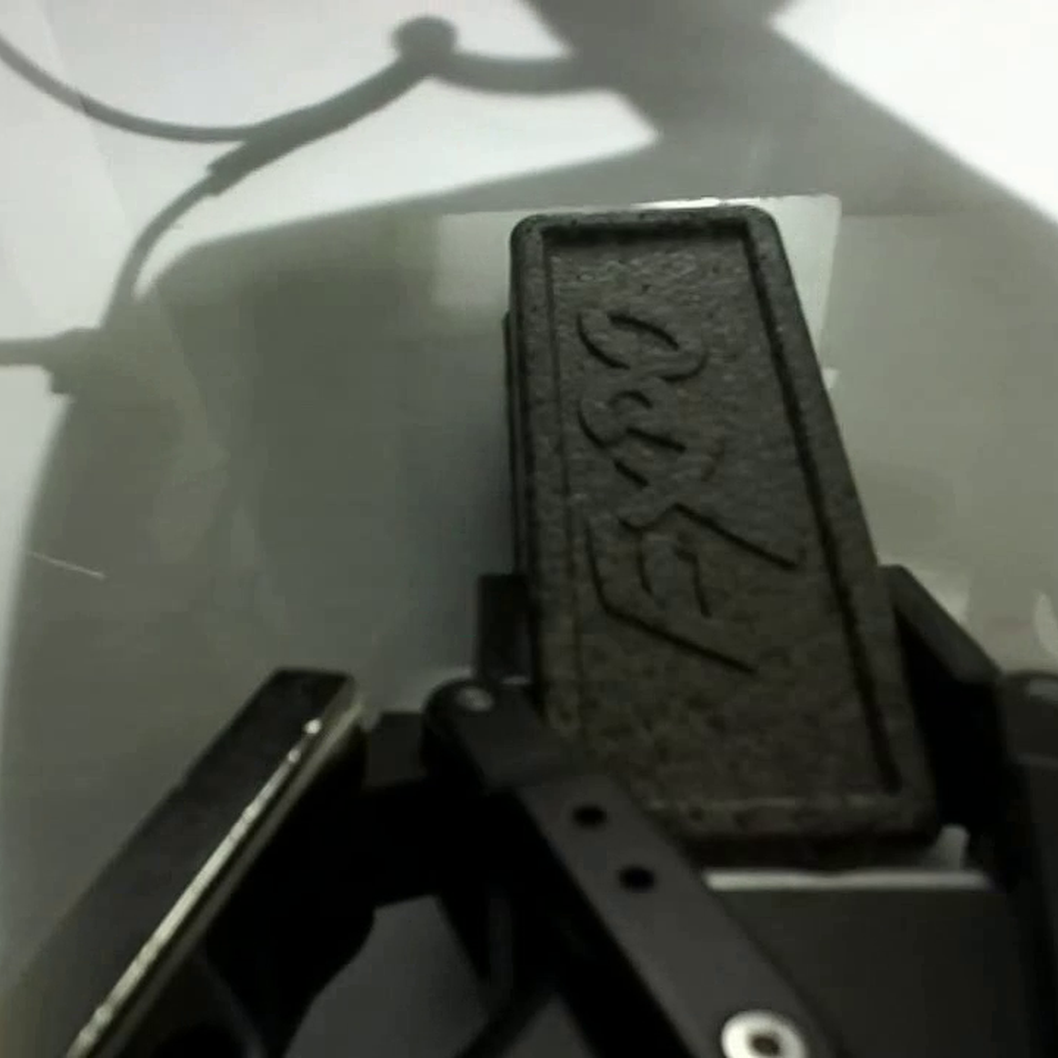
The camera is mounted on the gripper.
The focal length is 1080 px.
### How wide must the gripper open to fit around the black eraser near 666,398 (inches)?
1.9

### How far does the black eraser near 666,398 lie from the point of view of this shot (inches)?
6.5

